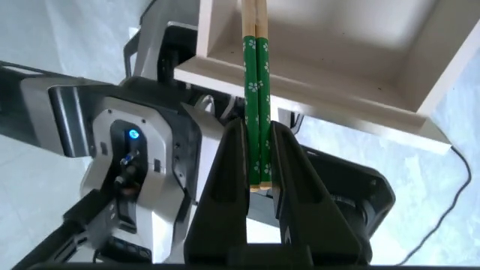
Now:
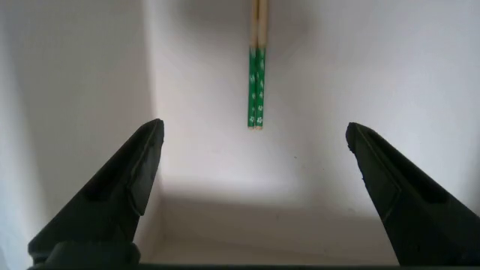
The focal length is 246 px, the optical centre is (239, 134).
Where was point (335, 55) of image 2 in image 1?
out of view
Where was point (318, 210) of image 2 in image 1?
[325, 31]
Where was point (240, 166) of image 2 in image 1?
out of view
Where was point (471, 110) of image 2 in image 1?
out of view
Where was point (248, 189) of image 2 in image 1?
[287, 12]
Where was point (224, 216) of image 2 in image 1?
[268, 31]
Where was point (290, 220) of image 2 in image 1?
[307, 37]
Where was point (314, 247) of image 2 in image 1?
[317, 58]
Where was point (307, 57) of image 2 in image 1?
out of view
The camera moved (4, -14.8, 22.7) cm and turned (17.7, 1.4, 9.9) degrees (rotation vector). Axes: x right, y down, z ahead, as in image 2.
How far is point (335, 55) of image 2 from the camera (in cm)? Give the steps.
Match in image 1: out of view, so can't triangulate
Estimated depth ≈ 21.4 cm
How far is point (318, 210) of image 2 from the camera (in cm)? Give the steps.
Match in image 1: (325, 31)
Lens distortion: small
Without the rotation = (325, 31) rotated by (-17.7, -1.4, -9.9) degrees = (301, 101)
Parallax in y = 101 - 210 = -109 px
Pixels from centre = 101 - 134 = -33 px
Depth = (focal length · move down - pixels from centre · move ahead) / parallax = (246 · (-14.8) - (-33) · 22.7) / (-109) = (-3640.8 - (-749.1)) / (-109) = -2891.7 / (-109) = 26.5 cm
